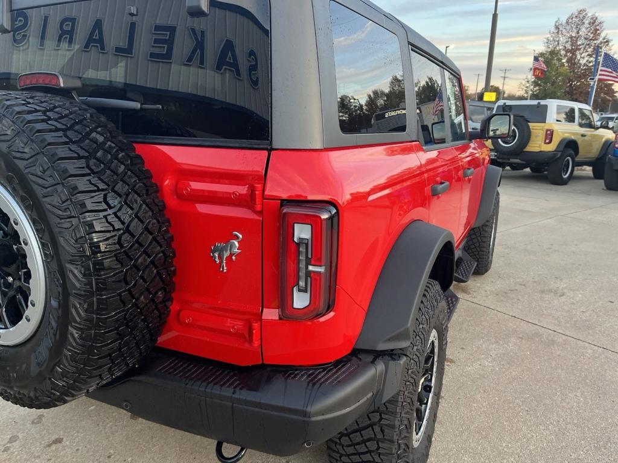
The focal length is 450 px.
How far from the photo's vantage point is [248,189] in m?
1.35

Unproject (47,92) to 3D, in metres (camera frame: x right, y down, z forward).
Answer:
(-0.99, -0.53, 1.70)

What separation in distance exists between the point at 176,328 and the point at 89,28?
3.77 feet

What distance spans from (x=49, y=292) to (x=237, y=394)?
25.1 inches

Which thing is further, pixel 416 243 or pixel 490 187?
pixel 490 187

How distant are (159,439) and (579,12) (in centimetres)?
4546

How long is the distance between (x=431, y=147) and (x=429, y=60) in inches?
23.8

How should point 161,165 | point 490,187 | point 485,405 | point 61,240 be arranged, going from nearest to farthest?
point 61,240, point 161,165, point 485,405, point 490,187

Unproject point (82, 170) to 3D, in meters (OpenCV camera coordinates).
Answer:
(-0.63, -0.17, 1.25)

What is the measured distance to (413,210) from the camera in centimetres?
193

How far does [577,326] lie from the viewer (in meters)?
3.47

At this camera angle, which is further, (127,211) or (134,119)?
(134,119)

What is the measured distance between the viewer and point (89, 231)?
1.23 meters

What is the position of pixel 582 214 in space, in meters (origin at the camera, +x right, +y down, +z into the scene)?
(4.66, -0.29, 7.65)

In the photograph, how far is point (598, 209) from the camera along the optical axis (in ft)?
26.6

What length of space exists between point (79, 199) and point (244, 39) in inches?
27.2

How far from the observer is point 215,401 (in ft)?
4.66

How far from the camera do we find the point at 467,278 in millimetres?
3373

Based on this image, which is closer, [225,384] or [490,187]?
[225,384]

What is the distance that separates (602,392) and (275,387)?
89.1 inches

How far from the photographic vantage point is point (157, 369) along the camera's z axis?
5.00 ft

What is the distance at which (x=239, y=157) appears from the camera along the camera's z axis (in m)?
1.37

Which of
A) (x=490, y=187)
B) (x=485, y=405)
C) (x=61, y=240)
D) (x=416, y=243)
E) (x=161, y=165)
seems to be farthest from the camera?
(x=490, y=187)
